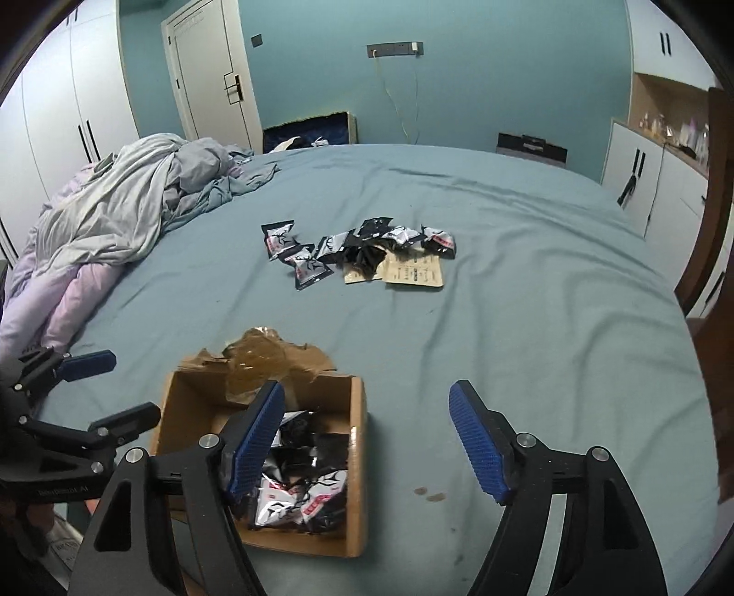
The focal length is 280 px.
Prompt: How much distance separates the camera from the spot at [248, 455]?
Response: ~7.4 cm

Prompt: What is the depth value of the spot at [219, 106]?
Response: ~162.3 cm

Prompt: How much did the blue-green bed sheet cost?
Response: Can't tell from the photo

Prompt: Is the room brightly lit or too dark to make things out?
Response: Lit well enough to see clearly

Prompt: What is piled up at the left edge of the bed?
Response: It is a heap of crumpled bedding or cloth in grey and pale purple.

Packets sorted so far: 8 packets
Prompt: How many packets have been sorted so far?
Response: So far, 8 packets have been sorted.

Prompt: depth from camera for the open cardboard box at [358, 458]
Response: ~16.3 cm

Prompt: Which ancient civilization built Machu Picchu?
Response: The Inca

